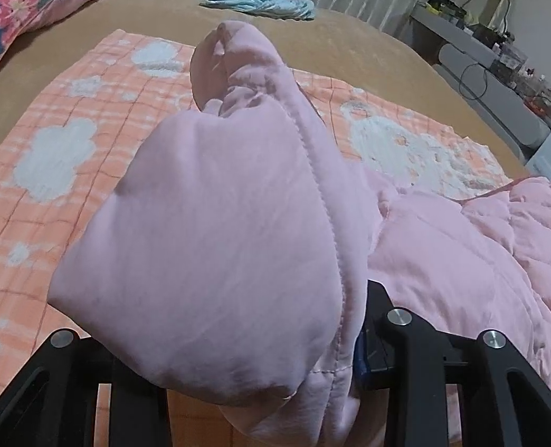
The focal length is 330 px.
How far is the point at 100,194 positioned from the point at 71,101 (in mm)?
191

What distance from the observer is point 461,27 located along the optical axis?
2.129 metres

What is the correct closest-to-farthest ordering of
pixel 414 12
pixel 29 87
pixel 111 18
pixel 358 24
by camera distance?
pixel 29 87, pixel 111 18, pixel 358 24, pixel 414 12

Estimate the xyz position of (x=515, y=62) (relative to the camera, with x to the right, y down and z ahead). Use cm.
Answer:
(173.2, -107.3, 163.0)

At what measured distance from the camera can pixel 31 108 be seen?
0.333m

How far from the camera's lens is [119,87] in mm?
417

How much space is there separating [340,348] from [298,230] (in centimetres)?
3.2

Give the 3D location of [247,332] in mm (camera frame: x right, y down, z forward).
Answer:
(-6, 23, 65)

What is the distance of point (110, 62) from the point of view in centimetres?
45.0

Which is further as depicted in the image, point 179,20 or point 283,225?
point 179,20

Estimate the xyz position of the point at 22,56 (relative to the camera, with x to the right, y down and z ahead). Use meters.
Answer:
(-0.457, -0.278, 0.391)

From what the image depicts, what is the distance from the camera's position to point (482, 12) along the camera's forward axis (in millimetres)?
1990

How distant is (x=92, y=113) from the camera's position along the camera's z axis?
1.204 feet

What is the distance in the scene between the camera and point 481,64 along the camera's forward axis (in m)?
1.693

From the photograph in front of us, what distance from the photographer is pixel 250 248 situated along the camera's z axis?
0.069 meters

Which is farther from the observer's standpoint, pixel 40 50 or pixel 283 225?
pixel 40 50

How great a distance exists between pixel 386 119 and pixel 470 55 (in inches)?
73.31

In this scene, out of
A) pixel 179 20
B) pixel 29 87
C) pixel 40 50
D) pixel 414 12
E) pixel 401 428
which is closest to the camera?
pixel 401 428

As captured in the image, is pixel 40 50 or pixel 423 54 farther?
pixel 423 54

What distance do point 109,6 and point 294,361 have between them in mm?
932

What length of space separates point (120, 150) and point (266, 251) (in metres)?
0.340

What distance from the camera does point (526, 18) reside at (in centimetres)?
153.6

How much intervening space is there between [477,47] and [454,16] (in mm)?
771
